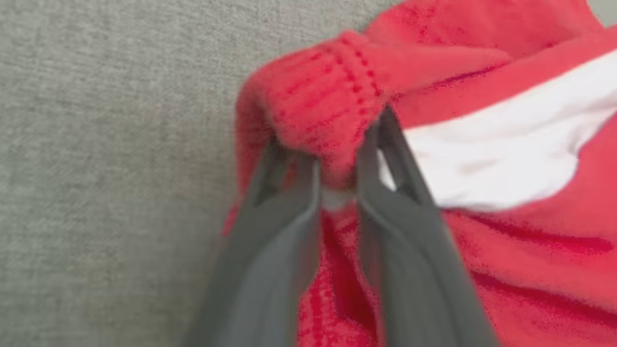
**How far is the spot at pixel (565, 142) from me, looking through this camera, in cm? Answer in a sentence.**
From the viewpoint of this photo, the spot at pixel (565, 142) is 16 cm away.

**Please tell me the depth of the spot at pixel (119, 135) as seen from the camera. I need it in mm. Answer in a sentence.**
From the viewpoint of this photo, the spot at pixel (119, 135) is 147 mm away.

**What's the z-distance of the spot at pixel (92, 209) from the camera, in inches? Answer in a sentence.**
Measured from the camera, the spot at pixel (92, 209) is 5 in away.

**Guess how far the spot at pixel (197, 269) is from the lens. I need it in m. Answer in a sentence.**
Measured from the camera, the spot at pixel (197, 269) is 0.15 m away.

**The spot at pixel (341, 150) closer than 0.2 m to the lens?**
Yes.

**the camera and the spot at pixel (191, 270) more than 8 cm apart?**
Yes.

